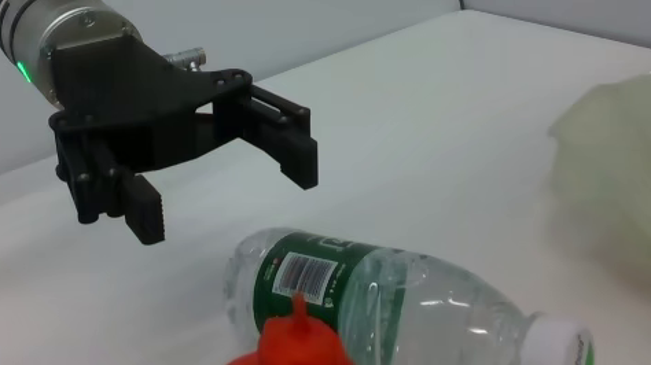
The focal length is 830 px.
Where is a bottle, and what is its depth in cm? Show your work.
Pixel: (422, 324)
Edge pixels: (224, 286), (592, 359)
Apparent size = √((592 − 224)² + (359 − 286)²) = 375 px
Actual size ≈ 17.1 cm
Depth = focal length × actual size / apparent size = 830 × 17.1 / 375 = 37.8 cm
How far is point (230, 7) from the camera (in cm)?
89.9
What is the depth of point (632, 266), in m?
0.422
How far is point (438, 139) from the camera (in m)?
0.634
